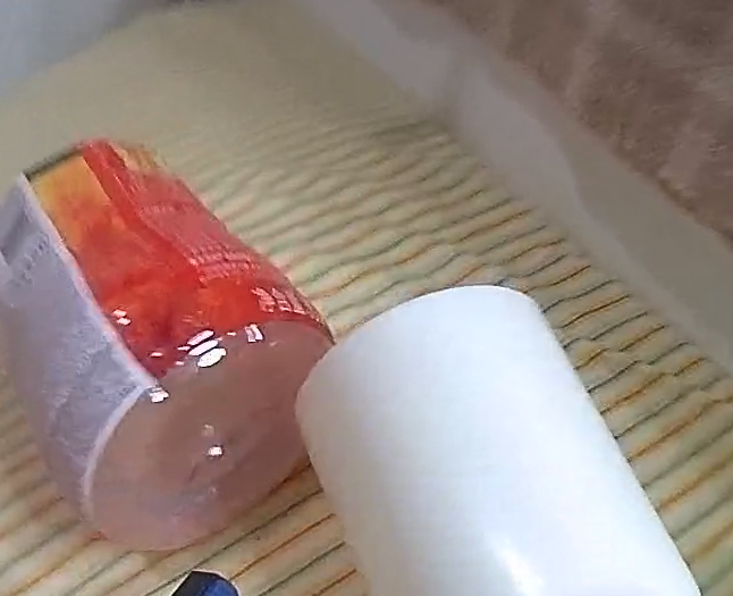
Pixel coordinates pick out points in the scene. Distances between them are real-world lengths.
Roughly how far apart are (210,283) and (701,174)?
0.464 ft

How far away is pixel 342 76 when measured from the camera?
346mm

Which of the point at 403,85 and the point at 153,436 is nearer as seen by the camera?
the point at 153,436

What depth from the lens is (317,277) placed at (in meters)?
0.261

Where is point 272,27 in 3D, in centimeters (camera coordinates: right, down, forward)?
(-5.9, -15.5, 38.0)

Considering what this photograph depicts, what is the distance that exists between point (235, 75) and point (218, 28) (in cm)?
5.7

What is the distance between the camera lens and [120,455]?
141 mm

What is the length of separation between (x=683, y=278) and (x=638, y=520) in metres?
0.113

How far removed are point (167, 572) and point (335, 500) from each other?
0.068 meters

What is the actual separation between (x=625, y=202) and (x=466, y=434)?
0.127 metres

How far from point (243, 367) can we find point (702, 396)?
16.2 cm

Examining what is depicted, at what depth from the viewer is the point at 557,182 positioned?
25.7 cm

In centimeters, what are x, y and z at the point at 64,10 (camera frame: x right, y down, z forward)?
(-20.5, -18.7, 40.0)

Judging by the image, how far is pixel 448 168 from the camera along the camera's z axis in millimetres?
300

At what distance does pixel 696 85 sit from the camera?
0.579 feet

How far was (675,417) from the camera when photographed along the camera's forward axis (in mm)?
219

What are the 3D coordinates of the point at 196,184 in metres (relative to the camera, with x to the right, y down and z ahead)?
(-0.074, -0.049, 0.294)

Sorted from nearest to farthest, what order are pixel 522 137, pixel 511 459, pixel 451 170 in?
pixel 511 459 < pixel 522 137 < pixel 451 170

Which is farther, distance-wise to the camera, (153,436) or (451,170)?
(451,170)

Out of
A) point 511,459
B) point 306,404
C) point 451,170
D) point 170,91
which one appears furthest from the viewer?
point 170,91

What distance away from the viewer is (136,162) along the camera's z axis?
0.200 metres

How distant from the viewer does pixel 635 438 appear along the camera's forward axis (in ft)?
0.704

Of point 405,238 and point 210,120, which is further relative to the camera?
point 210,120
